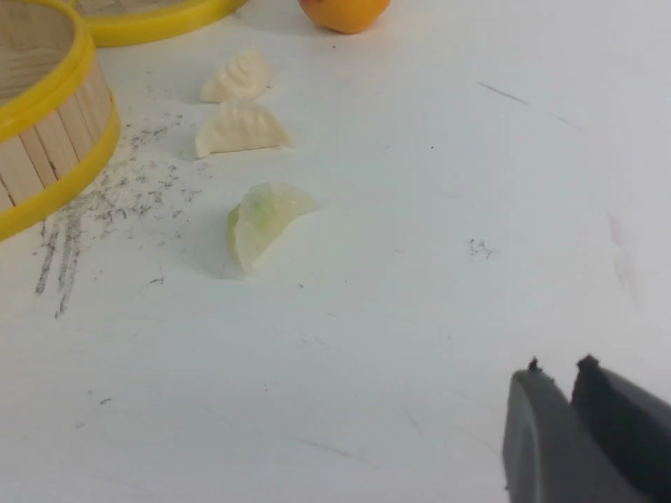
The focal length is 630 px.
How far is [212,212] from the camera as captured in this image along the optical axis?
348 mm

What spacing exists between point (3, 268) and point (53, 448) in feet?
0.415

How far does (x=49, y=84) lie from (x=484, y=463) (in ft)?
0.935

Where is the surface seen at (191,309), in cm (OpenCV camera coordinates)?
(-6.8, 2.7, 29.5)

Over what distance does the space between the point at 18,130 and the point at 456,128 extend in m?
0.244

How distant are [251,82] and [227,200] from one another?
122mm

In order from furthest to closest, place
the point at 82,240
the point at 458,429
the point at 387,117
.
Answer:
the point at 387,117 → the point at 82,240 → the point at 458,429

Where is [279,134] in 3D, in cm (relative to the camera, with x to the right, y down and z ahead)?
(-3.4, -7.1, 38.4)

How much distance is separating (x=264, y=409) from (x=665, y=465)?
18.5cm

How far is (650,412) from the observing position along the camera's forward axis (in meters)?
0.095

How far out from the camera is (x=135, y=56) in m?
0.506

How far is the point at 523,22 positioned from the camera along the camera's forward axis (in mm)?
480

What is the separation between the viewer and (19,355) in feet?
0.929

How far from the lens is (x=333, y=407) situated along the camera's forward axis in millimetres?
248

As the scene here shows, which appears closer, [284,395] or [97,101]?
[284,395]

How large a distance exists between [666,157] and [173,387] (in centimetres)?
27.7

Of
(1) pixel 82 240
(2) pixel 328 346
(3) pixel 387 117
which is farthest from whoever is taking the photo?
(3) pixel 387 117

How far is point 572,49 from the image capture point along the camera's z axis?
0.441 m

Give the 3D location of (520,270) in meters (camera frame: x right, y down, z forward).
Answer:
(0.084, 0.009, 0.294)

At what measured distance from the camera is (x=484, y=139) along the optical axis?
0.373 m

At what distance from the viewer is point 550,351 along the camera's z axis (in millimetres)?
259

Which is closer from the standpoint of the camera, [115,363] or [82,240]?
[115,363]

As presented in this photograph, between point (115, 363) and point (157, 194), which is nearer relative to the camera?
point (115, 363)
